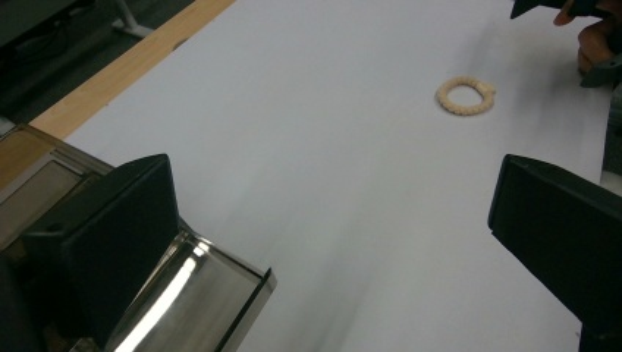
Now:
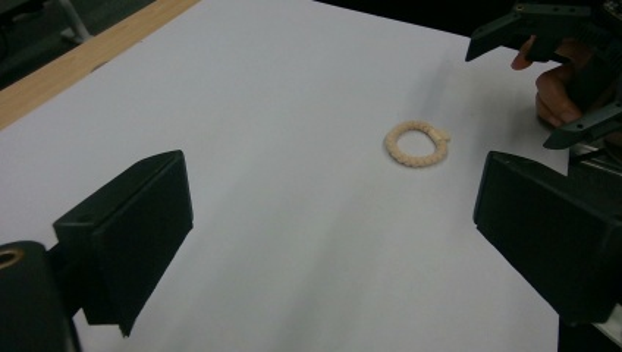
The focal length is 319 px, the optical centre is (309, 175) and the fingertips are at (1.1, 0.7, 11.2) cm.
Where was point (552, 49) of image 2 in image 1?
[593, 4]
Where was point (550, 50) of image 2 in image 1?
[591, 5]
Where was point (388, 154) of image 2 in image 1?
[440, 105]
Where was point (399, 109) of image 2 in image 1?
[448, 67]
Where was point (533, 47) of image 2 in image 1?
[574, 5]
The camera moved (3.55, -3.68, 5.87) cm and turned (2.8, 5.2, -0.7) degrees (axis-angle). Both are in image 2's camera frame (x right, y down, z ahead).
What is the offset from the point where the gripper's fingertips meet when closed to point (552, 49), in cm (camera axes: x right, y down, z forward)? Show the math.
Match in image 1: (593, 4)
Lens distortion: small, but the parallax is too slight for a reliable depth
Depth ≈ 25.4 cm
Right of the camera ≈ 19.6 cm
Down from the camera ≈ -10.2 cm
Offset = (right, down, depth) − fingertips = (19.6, -10.2, 25.4) − (1.1, 0.7, 11.2) = (18.5, -10.9, 14.2) cm
Would closing now pinch that exact spot? no
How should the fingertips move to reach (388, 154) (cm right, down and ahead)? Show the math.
Match in image 1: (440, 105)
Lens distortion: small
Without the rotation = (440, 105) rotated by (-2.8, -5.2, 0.7) degrees = (407, 125)
Disparity in y = 125 − 154 = -29 px
Pixels from centre = 125 − 175 = -50 px
Depth = (focal length × move down − pixels from centre × move ahead) ÷ disparity = (319 × (-3.68) − (-50) × 5.87) ÷ (-29) = (-1173.92 − (-293.5)) ÷ (-29) = -880.42 ÷ (-29) = 30.4 cm
Right of the camera = (x − centre x) × depth ÷ focal length = (388 − 309) × 30.4 ÷ 319 = 7.5 cm
Down from the camera = (y − centre y) × depth ÷ focal length = (154 − 175) × 30.4 ÷ 319 = -2.0 cm
Offset = (right, down, depth) − fingertips = (7.5, -2.0, 30.4) − (1.1, 0.7, 11.2) = (6.4, -2.7, 19.2) cm
Would closing now pinch that exact spot? no
